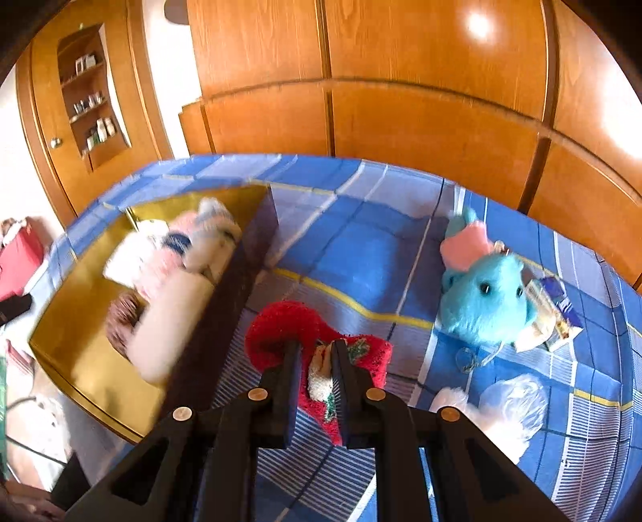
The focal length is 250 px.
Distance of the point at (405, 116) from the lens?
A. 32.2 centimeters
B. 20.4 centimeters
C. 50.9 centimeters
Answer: A
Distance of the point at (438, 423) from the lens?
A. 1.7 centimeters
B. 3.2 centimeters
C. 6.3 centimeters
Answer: C
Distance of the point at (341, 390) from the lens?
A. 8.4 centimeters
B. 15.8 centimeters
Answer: A
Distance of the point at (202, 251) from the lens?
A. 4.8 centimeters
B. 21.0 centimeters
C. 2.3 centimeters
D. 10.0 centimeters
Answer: B
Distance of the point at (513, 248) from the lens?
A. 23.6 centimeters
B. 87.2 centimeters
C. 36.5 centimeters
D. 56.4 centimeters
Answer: A
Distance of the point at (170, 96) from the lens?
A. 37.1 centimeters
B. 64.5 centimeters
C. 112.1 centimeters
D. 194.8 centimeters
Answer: C
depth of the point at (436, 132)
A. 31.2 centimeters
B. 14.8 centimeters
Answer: A
